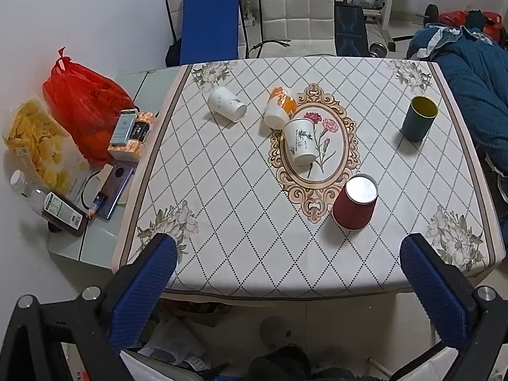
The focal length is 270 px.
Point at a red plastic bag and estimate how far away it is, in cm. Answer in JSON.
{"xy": [85, 100], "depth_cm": 57.3}
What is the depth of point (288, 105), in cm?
64.3
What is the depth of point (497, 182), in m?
1.083
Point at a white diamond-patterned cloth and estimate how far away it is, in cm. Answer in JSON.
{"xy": [246, 241], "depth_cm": 52.3}
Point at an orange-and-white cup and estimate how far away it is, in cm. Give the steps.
Position in the image: (281, 106)
Endpoints: (274, 129), (286, 90)
Apparent span = √((286 - 274)² + (129 - 90)²) = 41 px
True span ≈ 9.9 cm
Depth = focal length · true span / apparent span = 270 · 9.9 / 41 = 65.2 cm
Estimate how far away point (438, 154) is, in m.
0.616
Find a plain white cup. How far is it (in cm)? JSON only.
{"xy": [221, 102], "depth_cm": 66.7}
